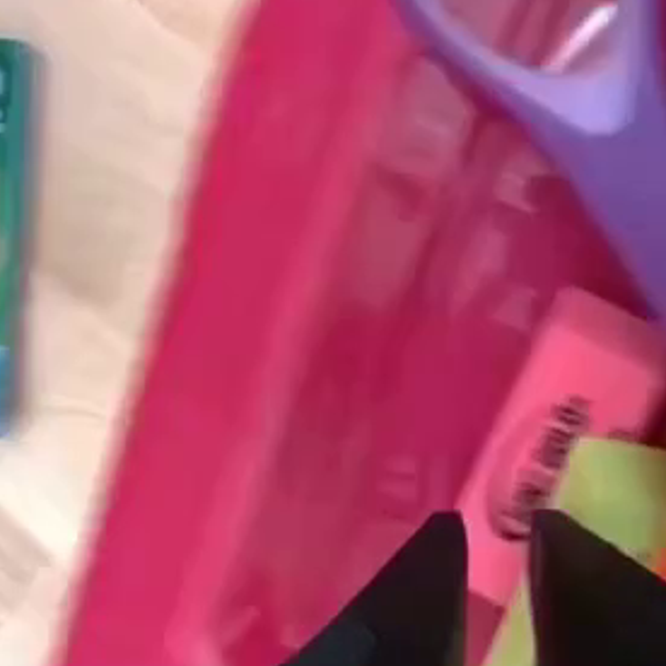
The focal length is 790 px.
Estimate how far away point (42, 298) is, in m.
0.143
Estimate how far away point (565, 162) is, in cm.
10.0
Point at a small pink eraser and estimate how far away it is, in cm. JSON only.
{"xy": [589, 389], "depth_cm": 11.4}
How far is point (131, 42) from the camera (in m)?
0.130
